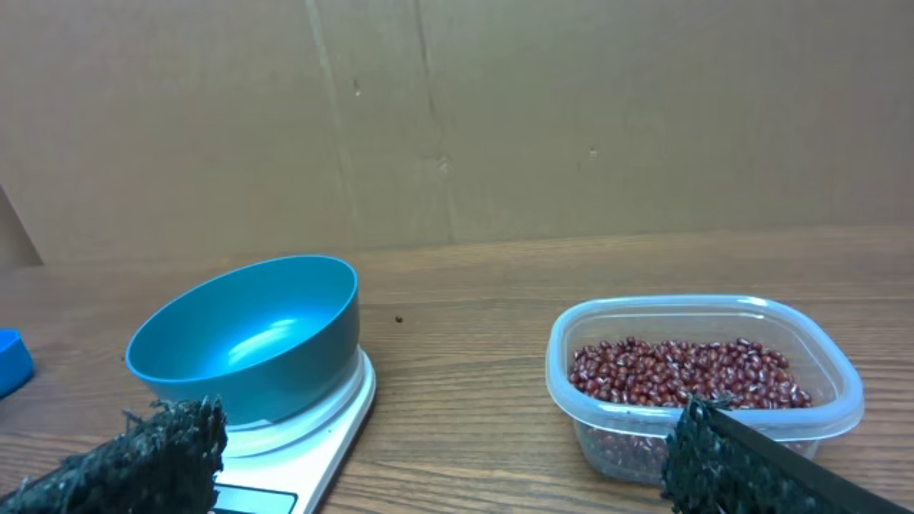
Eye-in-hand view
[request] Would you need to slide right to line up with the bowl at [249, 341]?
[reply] no
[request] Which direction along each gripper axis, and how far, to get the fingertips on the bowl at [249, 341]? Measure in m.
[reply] 0.182 to the left; 0.168 down; 0.266 forward
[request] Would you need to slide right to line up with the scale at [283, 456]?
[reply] no
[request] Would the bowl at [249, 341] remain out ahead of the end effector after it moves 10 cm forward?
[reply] yes
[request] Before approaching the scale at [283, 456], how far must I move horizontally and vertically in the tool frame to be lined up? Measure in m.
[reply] 0.116 to the left; 0.183 down
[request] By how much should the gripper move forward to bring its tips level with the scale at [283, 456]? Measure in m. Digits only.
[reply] 0.155
